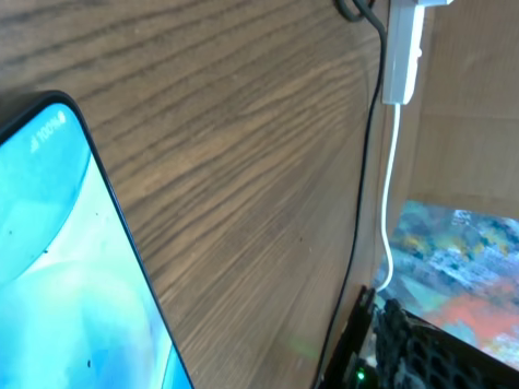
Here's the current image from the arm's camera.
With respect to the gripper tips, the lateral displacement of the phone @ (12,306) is 4 centimeters left.
